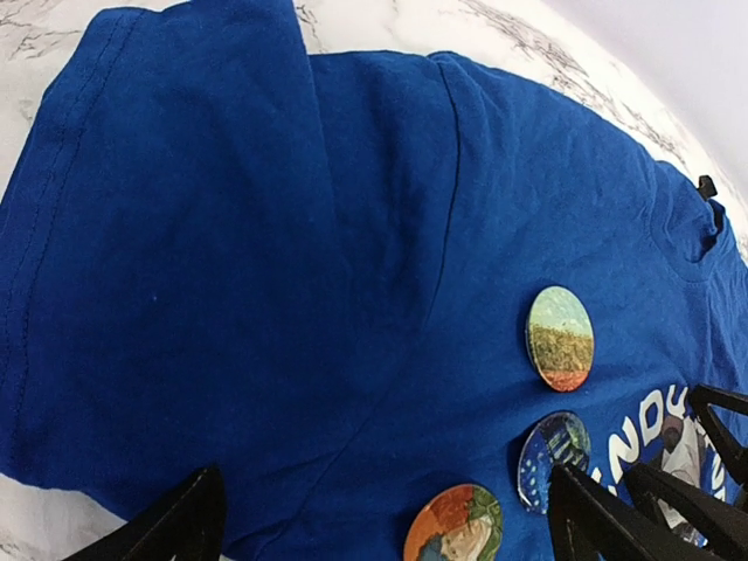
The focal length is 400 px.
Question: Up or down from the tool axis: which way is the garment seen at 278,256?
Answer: up

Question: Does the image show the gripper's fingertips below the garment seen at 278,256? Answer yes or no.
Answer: yes

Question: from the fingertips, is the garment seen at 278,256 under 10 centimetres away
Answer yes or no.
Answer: yes

